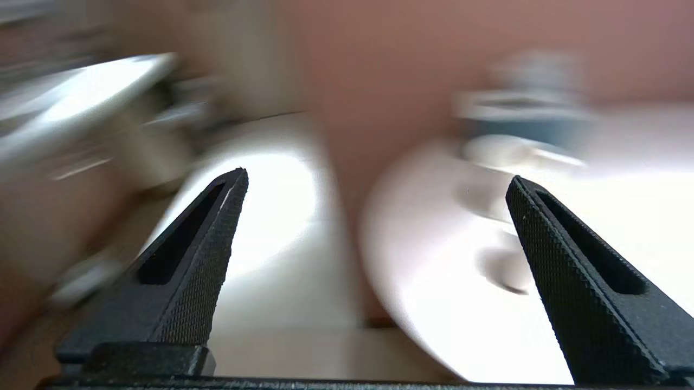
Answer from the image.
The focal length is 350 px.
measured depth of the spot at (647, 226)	18.5 inches.
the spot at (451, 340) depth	15.7 inches.
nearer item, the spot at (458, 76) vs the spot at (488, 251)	The spot at (488, 251).
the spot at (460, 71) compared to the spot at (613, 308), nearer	The spot at (613, 308).
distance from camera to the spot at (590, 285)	3.2 inches.
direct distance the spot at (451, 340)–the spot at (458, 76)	21.4 inches.
